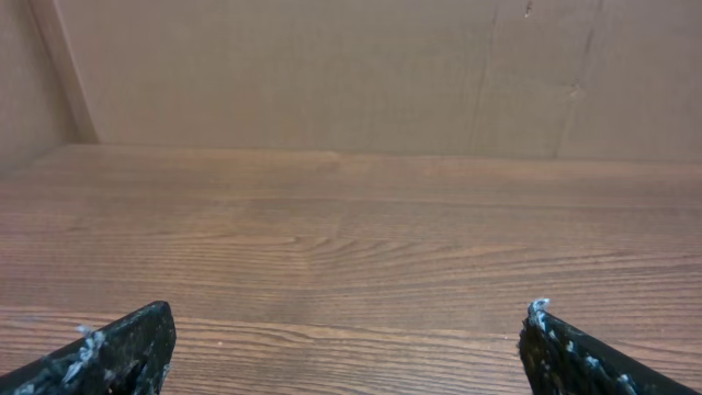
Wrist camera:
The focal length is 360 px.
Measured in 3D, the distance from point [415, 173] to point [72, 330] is 442 mm.
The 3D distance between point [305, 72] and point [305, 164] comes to 145 mm.
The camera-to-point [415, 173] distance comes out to 549 mm.
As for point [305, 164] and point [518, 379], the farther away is point [305, 164].
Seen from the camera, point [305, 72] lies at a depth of 569 mm.
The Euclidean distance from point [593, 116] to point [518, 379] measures 491 mm.
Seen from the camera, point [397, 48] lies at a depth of 542 mm.
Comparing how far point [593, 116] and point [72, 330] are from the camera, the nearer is point [72, 330].
